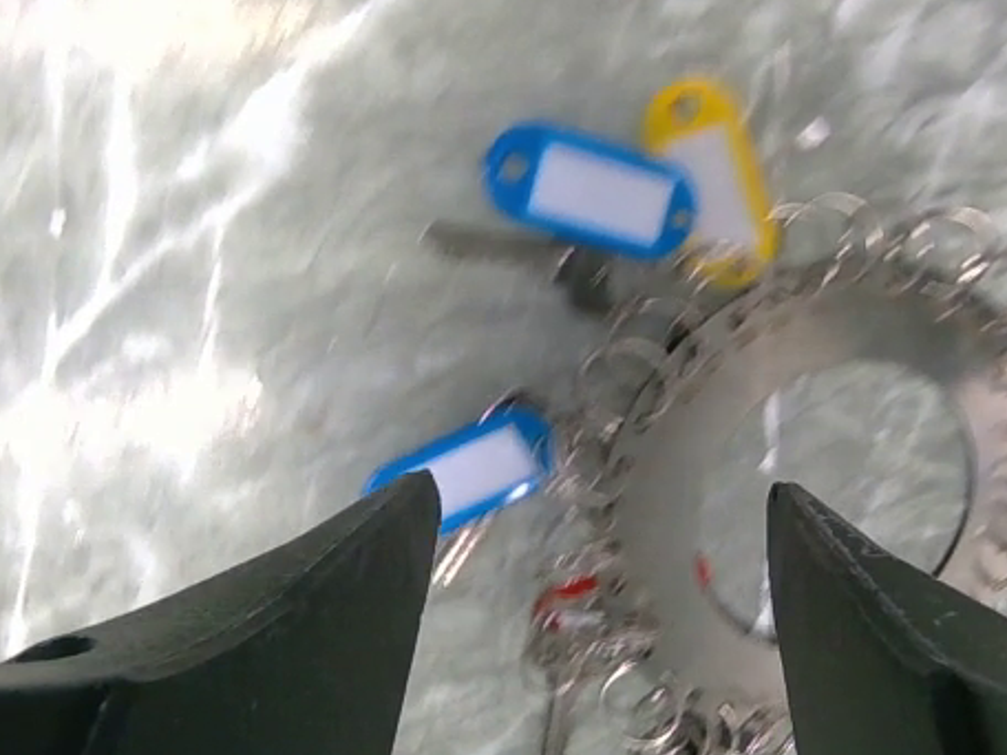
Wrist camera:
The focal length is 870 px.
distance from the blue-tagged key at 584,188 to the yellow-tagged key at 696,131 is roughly 3.0 cm
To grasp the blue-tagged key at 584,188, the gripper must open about 2.3 cm.
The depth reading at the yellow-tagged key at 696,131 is 19.8 cm.
